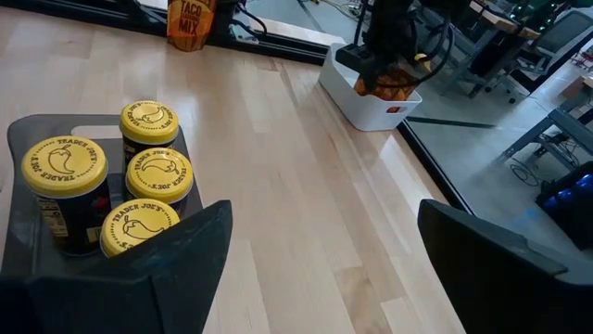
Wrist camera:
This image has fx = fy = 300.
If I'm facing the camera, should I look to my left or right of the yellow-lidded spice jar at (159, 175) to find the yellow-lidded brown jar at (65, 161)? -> right
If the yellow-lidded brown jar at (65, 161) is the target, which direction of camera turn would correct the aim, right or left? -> left
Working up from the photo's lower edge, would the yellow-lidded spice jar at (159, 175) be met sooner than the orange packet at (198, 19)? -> yes
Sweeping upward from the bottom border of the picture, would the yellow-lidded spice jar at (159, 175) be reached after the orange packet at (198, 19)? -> no
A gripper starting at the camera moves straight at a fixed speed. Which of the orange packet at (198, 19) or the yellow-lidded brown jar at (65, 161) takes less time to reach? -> the yellow-lidded brown jar
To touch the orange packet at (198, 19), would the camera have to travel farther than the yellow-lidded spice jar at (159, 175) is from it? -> yes
